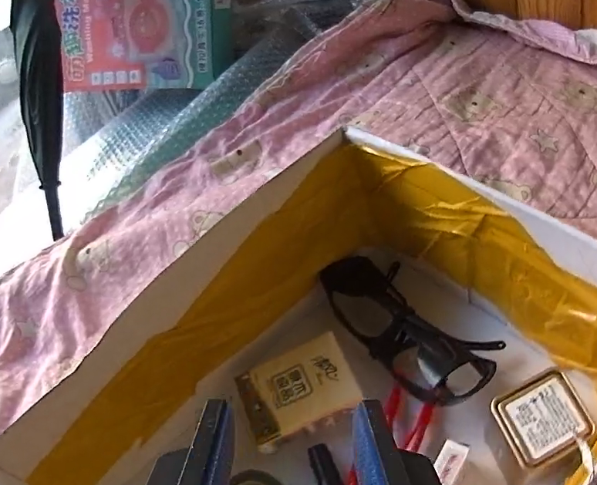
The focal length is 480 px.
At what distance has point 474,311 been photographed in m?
0.316

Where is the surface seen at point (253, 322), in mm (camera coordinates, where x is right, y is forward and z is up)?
(-31, 322, -55)

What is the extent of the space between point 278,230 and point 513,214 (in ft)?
0.469

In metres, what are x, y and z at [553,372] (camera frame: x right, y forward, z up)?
(0.140, 0.225, -0.068)

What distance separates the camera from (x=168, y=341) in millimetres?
278

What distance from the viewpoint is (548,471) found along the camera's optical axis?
0.680 feet

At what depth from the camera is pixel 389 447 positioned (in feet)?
0.311

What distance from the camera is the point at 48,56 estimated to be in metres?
0.522

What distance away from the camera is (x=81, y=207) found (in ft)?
1.821

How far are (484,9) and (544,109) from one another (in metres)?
0.228

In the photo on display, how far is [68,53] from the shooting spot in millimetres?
656

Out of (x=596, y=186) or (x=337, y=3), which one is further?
(x=337, y=3)

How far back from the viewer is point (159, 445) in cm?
30.7

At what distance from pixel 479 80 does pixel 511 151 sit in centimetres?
12.4

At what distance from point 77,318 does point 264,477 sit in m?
0.241

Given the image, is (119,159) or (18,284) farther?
(119,159)

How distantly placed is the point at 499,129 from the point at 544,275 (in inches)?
8.46

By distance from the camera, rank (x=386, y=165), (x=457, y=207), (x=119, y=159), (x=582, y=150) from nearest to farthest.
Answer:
(x=457, y=207)
(x=386, y=165)
(x=582, y=150)
(x=119, y=159)

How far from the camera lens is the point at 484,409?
0.270 meters

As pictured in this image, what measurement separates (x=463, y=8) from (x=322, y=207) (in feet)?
1.353

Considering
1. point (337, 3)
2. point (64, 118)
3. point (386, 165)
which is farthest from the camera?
point (64, 118)

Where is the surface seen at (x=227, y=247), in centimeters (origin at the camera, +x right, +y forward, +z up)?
(-4.2, 28.1, -0.3)

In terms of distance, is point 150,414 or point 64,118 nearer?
point 150,414
